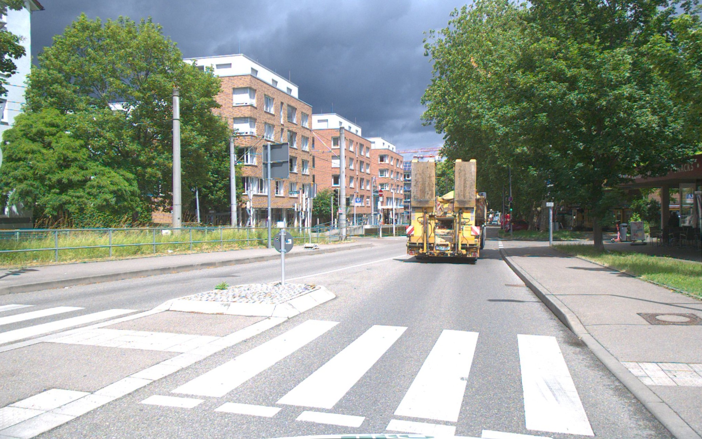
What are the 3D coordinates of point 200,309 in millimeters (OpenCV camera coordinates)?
(-2477, 1419, 9384)

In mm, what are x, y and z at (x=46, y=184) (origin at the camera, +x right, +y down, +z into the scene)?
(-16724, -1610, 31786)

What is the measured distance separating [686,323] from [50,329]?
883 cm

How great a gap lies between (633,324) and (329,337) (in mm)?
4254

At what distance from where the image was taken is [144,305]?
10.4m

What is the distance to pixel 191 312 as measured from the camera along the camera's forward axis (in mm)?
9346

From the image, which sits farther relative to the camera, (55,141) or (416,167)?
(55,141)

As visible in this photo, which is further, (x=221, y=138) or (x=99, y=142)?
(x=221, y=138)

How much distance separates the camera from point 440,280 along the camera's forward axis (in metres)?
15.2

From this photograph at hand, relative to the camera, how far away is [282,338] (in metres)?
7.76

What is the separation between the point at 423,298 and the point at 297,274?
17.9ft

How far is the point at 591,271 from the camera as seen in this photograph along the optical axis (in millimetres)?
15824

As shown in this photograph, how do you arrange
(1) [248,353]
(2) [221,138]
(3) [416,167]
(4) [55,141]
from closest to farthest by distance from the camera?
(1) [248,353] < (3) [416,167] < (4) [55,141] < (2) [221,138]

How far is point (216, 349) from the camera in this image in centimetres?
695

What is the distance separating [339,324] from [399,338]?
1.21m

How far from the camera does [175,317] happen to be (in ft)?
29.8

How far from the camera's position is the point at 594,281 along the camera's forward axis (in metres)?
13.3

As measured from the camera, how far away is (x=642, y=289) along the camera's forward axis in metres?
11.7

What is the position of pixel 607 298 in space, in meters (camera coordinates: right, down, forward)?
(4.46, 1.40, 10.50)

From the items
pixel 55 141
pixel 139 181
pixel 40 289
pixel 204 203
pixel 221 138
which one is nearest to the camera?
pixel 40 289

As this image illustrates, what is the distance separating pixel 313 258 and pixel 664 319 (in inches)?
601

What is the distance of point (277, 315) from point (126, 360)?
3007 millimetres

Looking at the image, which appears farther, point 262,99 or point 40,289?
point 262,99
